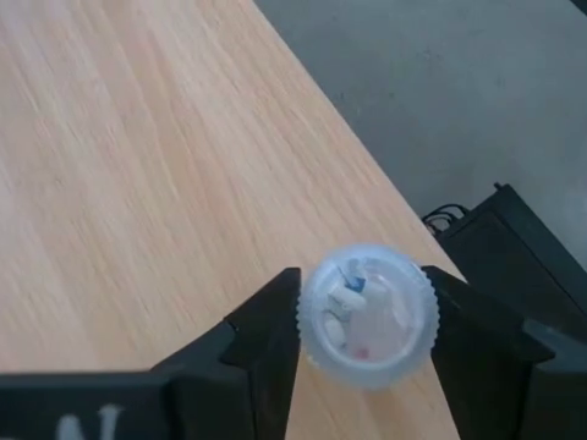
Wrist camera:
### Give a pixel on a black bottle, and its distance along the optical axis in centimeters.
This image doesn't seem to have a black bottle in it.

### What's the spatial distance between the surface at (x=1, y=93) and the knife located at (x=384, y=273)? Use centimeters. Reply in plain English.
This image doesn't seem to have a knife in it.

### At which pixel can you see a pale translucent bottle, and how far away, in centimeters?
(x=365, y=314), 8.6 cm

